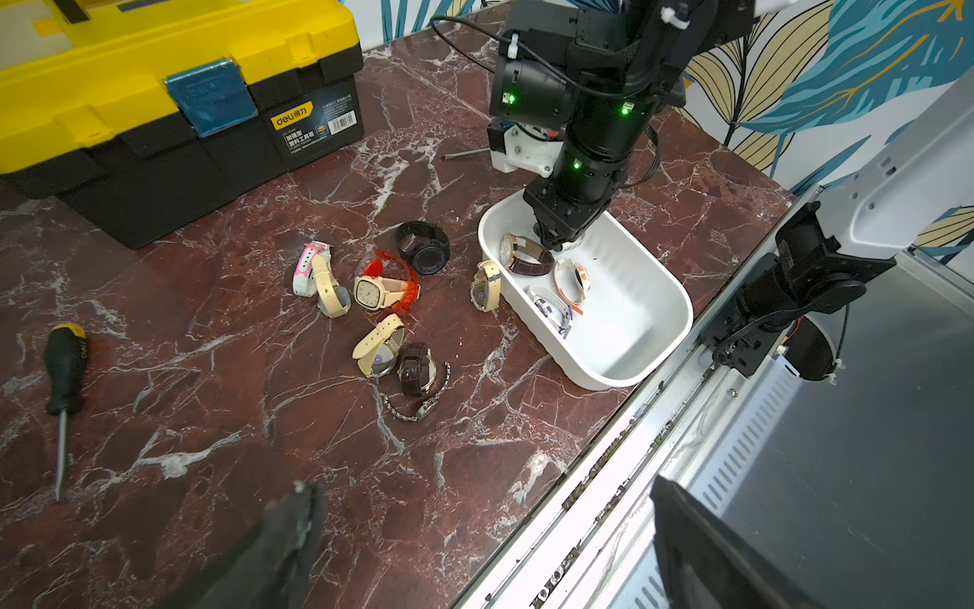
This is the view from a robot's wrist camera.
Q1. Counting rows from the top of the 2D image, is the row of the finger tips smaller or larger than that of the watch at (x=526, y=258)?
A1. Larger.

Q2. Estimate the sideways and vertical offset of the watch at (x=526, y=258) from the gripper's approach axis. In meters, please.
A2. Right by 0.054 m, then down by 0.069 m.

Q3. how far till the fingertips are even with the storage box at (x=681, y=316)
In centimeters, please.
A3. 27.4 cm.

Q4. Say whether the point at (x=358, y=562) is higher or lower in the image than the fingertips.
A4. Lower.

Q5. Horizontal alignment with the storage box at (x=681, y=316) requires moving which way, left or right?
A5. Right.

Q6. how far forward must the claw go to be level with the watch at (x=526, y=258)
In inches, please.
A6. 14.7 in.

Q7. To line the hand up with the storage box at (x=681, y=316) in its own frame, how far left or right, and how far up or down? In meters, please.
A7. Right by 0.220 m, then down by 0.098 m.

